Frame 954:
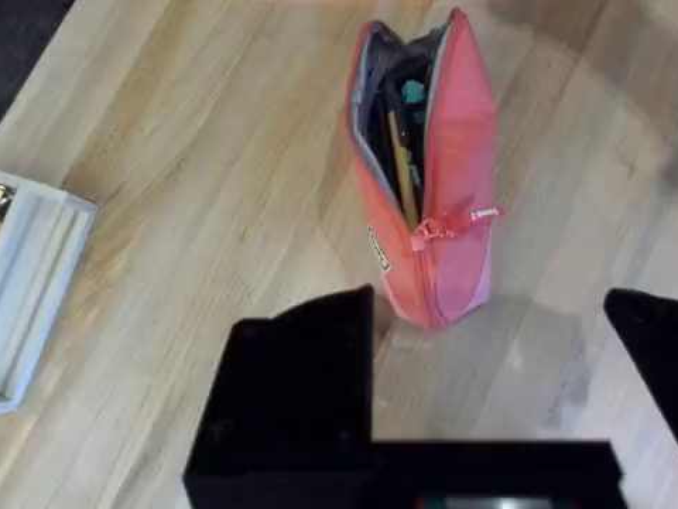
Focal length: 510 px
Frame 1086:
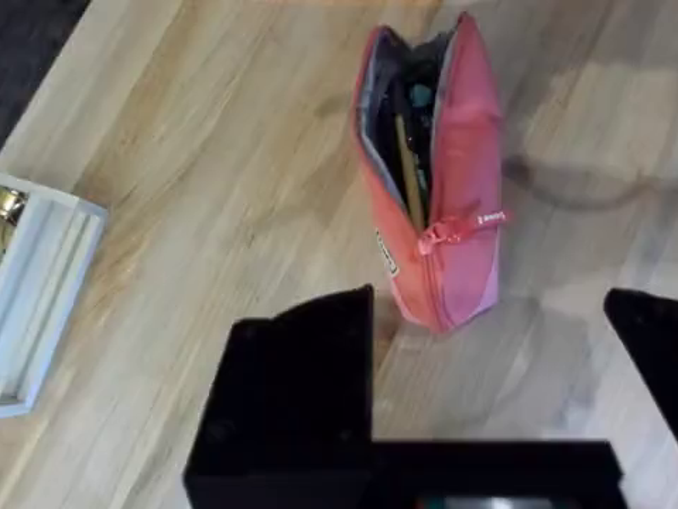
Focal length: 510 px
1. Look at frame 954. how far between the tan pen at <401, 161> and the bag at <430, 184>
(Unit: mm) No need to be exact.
About 62 millimetres apart.
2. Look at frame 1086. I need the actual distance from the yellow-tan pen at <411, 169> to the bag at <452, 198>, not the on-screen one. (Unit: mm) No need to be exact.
About 63 millimetres.
